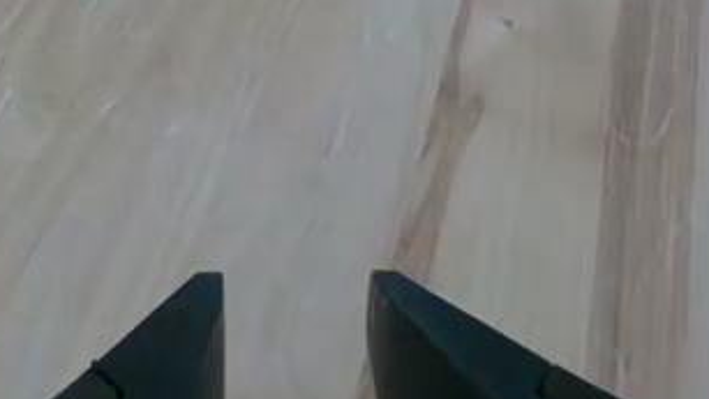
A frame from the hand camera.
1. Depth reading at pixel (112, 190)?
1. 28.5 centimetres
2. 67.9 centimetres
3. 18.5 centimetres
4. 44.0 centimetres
3
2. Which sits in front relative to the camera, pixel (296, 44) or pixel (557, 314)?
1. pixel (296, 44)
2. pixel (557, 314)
2
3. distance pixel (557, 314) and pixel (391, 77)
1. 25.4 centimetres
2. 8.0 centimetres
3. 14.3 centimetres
2
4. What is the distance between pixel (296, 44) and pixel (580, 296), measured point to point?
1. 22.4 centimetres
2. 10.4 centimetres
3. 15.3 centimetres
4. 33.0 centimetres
2
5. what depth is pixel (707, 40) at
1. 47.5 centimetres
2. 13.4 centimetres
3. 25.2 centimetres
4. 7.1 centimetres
3
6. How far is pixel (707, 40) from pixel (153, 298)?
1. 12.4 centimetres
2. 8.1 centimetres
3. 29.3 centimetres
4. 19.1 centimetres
4
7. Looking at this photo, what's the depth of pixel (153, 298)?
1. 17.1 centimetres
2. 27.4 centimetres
1
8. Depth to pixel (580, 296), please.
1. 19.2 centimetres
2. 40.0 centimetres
1
